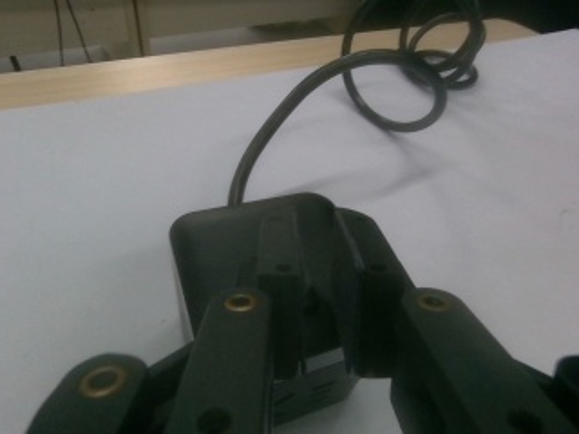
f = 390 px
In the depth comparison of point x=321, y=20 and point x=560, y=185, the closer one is point x=560, y=185.
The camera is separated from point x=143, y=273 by 17.9 cm.
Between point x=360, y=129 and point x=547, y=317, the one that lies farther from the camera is point x=360, y=129.
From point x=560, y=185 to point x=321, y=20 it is 153.0 cm.
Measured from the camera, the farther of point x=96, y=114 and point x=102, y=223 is point x=96, y=114.
